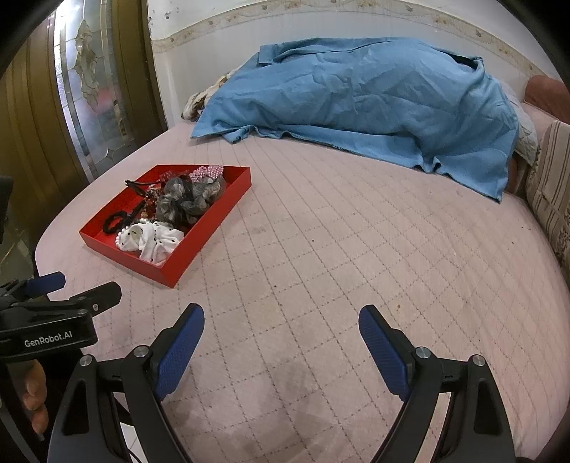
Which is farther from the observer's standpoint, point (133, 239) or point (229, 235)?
point (229, 235)

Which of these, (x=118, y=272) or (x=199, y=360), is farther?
(x=118, y=272)

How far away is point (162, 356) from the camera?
0.07m

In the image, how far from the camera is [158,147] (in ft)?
2.02

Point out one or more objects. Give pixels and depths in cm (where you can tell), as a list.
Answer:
- striped cushion (549, 192)
- blue sheet (356, 100): 43.8 cm

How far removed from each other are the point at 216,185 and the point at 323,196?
0.555 ft

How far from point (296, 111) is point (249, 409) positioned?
62.5 centimetres

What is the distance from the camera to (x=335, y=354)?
0.17m

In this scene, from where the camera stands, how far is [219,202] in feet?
0.94

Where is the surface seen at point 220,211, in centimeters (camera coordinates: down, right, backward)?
(-4.7, -8.5, -29.5)

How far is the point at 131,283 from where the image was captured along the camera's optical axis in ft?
0.74

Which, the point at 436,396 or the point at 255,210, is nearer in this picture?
the point at 436,396

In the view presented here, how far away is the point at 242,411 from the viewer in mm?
137

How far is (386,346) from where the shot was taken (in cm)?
7.6

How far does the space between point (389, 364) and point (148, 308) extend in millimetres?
235

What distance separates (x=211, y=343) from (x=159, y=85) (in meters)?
1.38

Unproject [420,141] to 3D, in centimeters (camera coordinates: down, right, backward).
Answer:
(-26.4, 35.5, -42.9)

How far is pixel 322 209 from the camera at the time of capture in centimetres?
31.9
